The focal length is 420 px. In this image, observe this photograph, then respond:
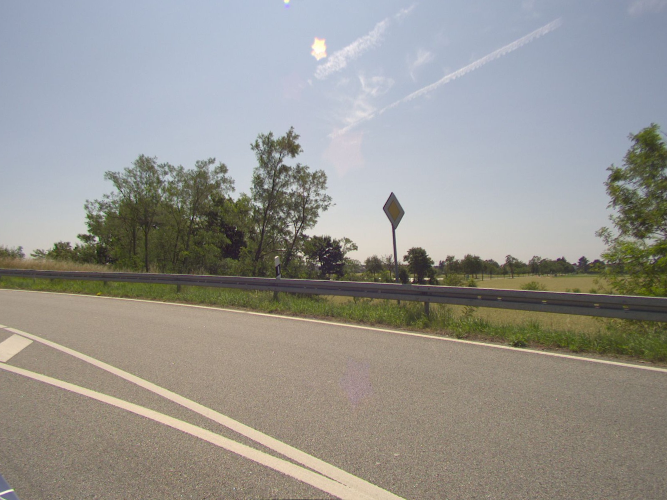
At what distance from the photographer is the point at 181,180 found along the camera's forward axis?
23680 mm

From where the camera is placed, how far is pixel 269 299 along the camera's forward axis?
1016cm

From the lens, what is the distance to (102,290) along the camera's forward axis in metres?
13.7

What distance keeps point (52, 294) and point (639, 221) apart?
19.6 m

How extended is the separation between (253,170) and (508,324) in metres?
14.7

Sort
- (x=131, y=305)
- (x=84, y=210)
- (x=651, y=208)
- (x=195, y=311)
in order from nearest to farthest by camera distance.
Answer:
(x=195, y=311), (x=131, y=305), (x=651, y=208), (x=84, y=210)

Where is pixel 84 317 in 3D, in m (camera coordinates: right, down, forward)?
(-5.73, 1.51, 9.14)

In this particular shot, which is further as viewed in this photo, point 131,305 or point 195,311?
point 131,305

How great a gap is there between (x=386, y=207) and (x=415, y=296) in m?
1.99

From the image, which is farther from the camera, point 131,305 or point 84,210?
point 84,210

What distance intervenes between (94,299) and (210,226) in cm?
1009

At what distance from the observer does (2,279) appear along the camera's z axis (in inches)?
698

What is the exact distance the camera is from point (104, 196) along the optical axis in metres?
22.6

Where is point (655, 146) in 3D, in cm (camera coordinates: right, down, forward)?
(864, -272, 1192)

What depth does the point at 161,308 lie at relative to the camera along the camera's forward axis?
1055cm

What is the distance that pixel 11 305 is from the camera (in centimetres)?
1150

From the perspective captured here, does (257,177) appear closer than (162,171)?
Yes

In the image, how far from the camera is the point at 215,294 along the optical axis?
12069mm

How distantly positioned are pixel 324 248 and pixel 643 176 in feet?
40.8

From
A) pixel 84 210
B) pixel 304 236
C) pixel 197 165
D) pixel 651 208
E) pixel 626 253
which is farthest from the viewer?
pixel 84 210

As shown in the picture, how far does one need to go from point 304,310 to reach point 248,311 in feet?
4.91

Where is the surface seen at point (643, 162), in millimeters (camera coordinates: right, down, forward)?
(9171, -2526, 13112)

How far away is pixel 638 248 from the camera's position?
1155cm
